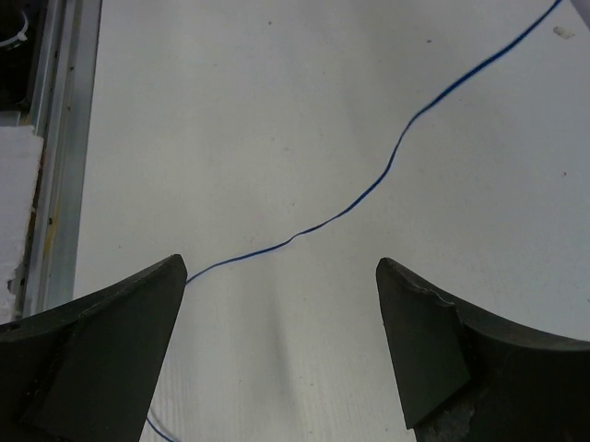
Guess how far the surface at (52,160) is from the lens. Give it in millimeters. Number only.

357

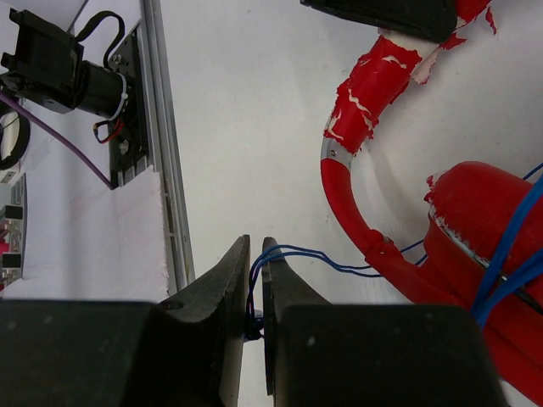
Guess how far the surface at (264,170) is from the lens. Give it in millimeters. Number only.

286

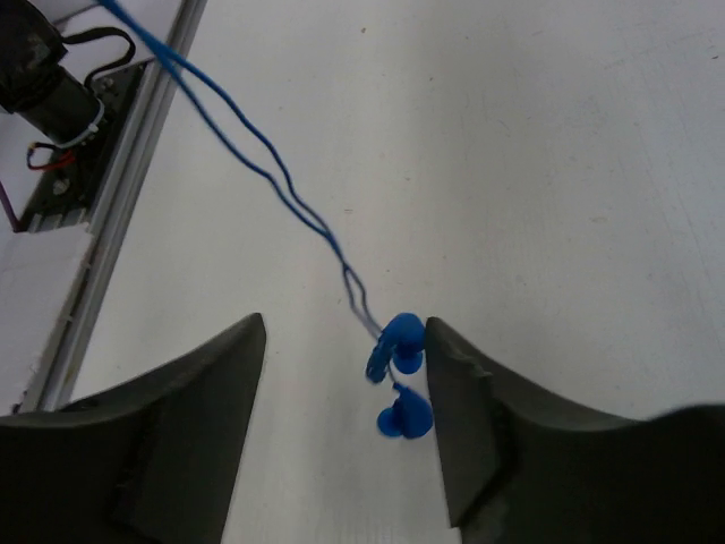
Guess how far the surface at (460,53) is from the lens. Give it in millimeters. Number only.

340

